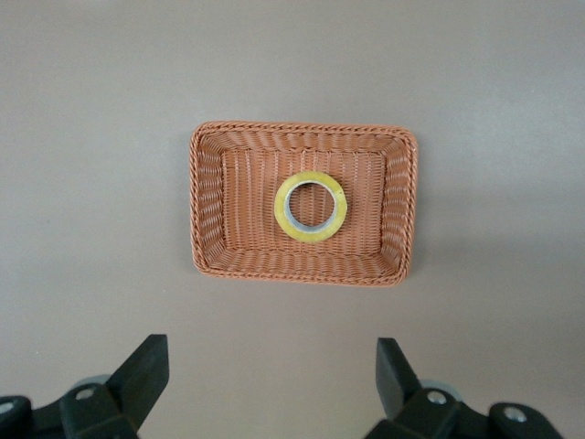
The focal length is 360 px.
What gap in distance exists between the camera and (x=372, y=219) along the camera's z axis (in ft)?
1.972

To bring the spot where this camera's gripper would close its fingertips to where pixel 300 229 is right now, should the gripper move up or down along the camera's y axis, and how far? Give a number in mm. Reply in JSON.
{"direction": "up", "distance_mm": 53}

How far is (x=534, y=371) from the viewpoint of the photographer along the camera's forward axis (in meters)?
0.622

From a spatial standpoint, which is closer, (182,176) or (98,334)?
(182,176)

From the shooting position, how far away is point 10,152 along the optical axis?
0.628 m

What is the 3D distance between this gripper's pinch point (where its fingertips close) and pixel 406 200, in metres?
0.423

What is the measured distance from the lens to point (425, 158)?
58.2 cm

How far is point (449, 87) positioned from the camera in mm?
563

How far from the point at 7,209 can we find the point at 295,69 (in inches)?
22.79

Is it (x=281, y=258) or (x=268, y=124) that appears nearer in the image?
(x=268, y=124)

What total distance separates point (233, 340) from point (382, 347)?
1.831 feet

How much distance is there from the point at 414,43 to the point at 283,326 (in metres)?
0.522

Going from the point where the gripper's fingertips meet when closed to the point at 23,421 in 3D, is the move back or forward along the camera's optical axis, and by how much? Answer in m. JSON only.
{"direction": "back", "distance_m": 0.066}

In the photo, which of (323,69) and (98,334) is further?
(98,334)

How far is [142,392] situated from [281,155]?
50.2 centimetres

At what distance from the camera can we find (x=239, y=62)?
57.9 cm

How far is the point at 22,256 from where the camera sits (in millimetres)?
656

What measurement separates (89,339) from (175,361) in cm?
17.2

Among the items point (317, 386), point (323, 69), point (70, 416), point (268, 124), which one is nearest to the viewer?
point (70, 416)

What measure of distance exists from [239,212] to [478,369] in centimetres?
51.0

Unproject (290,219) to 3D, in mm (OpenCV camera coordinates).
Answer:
(-8, -7, 580)

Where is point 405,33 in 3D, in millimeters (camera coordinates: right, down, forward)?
(174, -301, 556)

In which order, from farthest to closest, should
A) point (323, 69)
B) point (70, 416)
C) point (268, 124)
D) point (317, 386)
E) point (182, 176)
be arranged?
point (317, 386)
point (182, 176)
point (323, 69)
point (268, 124)
point (70, 416)

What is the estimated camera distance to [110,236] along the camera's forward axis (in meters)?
0.639

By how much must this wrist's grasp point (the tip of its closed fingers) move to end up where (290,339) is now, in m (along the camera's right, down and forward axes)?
(0.001, 0.150, 0.480)

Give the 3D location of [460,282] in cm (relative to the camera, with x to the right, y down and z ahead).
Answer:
(28.4, 10.1, 60.8)

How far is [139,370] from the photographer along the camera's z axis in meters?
0.124
